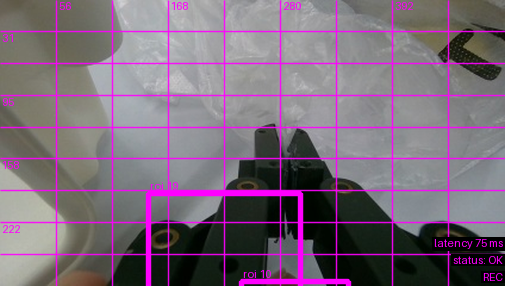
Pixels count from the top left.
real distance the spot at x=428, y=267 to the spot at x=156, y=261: 5.3 cm
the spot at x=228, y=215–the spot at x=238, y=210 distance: 0.3 cm
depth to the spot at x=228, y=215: 6.2 cm
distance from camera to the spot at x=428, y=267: 4.8 cm
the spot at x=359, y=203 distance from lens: 6.7 cm
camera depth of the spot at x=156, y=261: 5.1 cm
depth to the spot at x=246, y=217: 6.2 cm
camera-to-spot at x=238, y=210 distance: 6.4 cm
